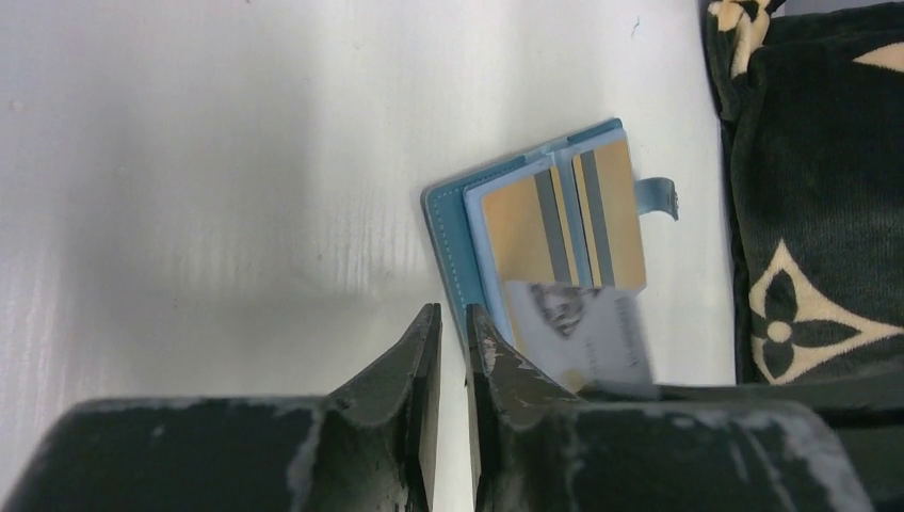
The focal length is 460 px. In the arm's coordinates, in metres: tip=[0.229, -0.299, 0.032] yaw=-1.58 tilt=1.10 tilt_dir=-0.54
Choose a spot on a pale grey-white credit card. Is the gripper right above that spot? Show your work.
Pale grey-white credit card: at (579, 333)
Going straight down, the gripper lands at: (405, 309)
Gap right in the picture: about 0.036 m
Gap up in the picture: about -0.008 m
Picture right, in the arm's axes = (cos(yaw), sin(yaw)) = (cos(-1.58), sin(-1.58)) = (-0.009, -1.000)
Picture up, in the arm's axes = (-sin(yaw), cos(yaw)) = (1.000, -0.009)
Move = gap right * picture right + gap up * picture up = 0.036 * (-0.009, -1.000) + (-0.008) * (1.000, -0.009) = (-0.008, -0.036) m
Goal = tip + move = (0.229, -0.299) + (-0.008, -0.036) = (0.221, -0.335) m
Length of the move = sqrt((-0.008)^2 + (-0.036)^2) = 0.037 m
Lined up (within 0.02 m)? 0.037 >= 0.02, so no
